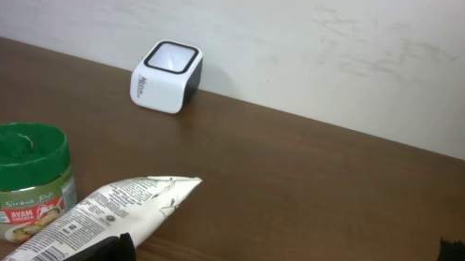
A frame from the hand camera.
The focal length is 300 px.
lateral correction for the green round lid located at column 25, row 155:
Left
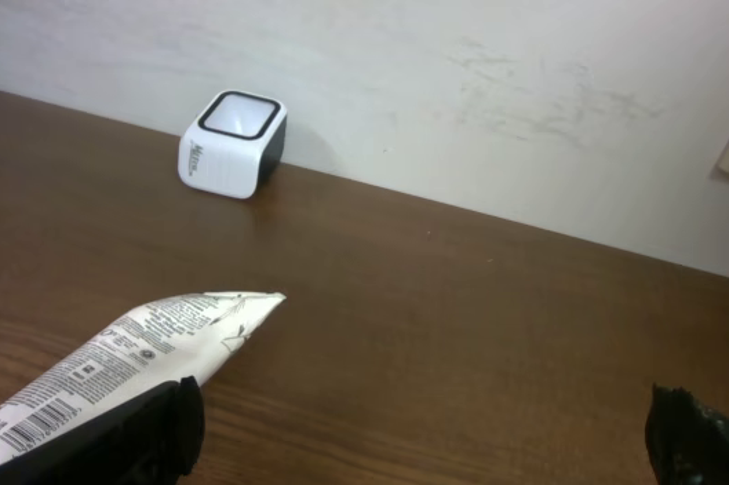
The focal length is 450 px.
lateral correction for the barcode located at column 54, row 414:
Left
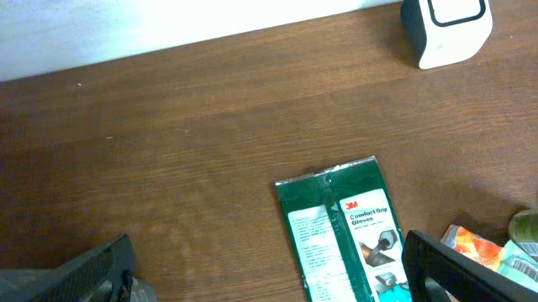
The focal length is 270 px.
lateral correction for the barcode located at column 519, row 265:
Right
